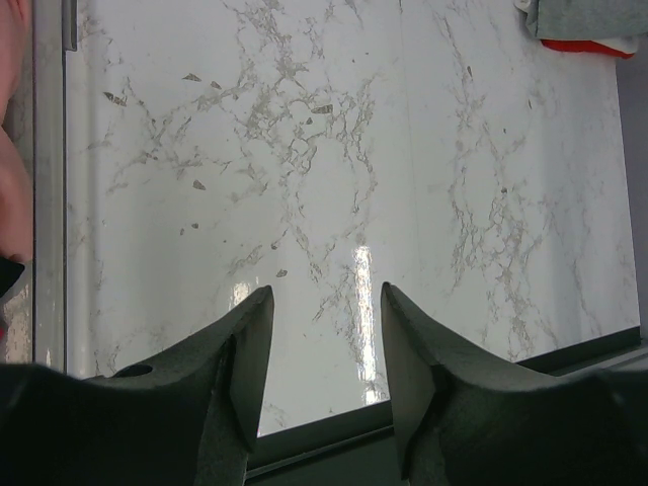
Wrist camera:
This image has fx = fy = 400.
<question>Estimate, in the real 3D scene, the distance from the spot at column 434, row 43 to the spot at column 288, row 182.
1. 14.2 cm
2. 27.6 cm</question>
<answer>2. 27.6 cm</answer>
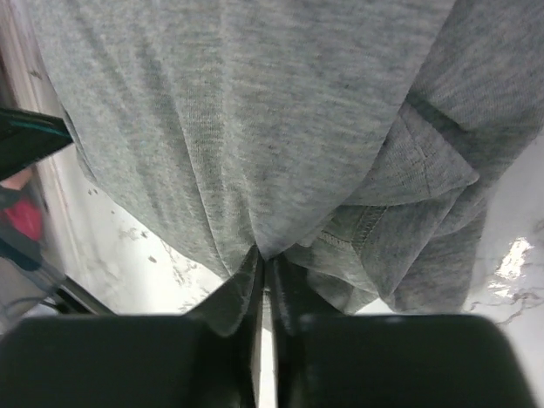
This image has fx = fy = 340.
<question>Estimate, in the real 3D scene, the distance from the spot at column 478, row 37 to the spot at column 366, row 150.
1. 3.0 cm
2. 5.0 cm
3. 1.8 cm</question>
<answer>2. 5.0 cm</answer>
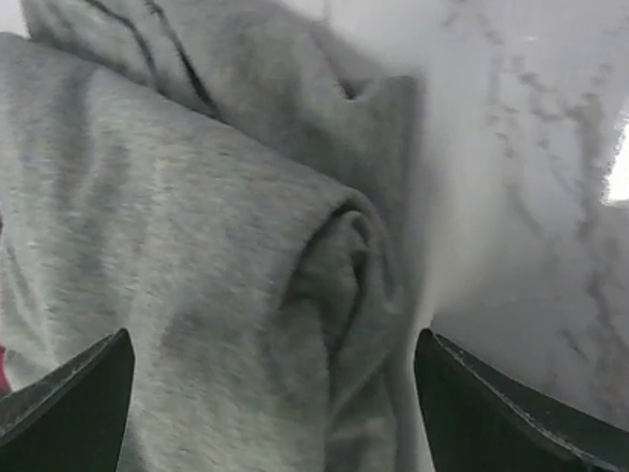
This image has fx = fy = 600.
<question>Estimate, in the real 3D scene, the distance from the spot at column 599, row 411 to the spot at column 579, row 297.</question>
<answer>2.4 cm</answer>
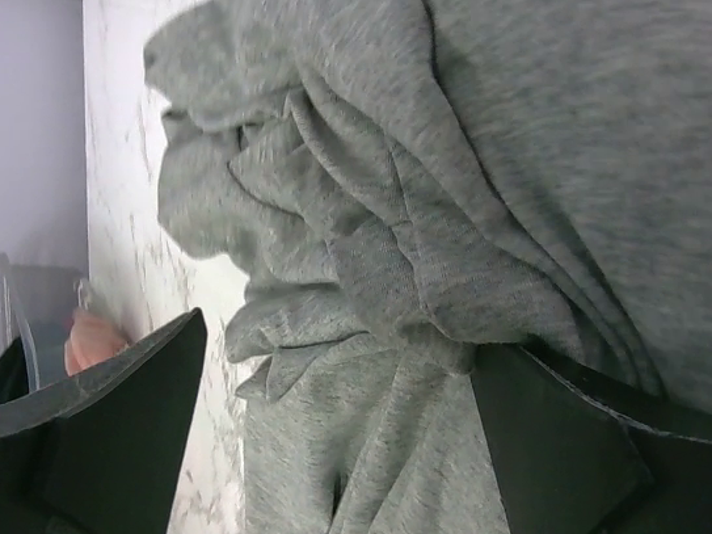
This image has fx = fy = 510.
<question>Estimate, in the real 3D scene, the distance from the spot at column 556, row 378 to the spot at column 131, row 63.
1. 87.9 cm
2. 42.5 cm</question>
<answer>2. 42.5 cm</answer>
